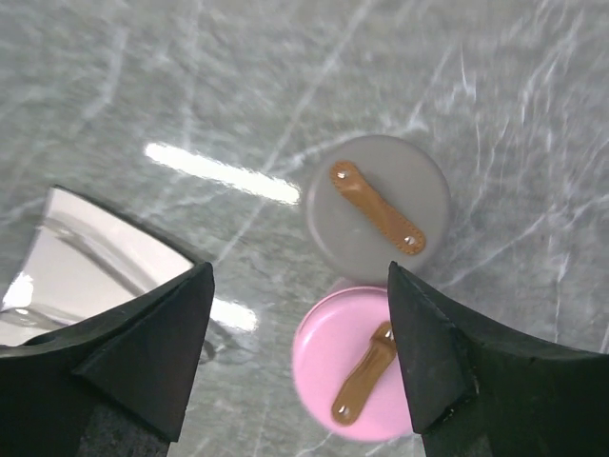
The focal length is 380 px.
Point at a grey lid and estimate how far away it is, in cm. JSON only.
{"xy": [381, 204], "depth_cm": 24.9}
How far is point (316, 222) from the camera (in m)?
0.269
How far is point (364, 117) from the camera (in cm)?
42.8
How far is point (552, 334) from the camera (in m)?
0.391
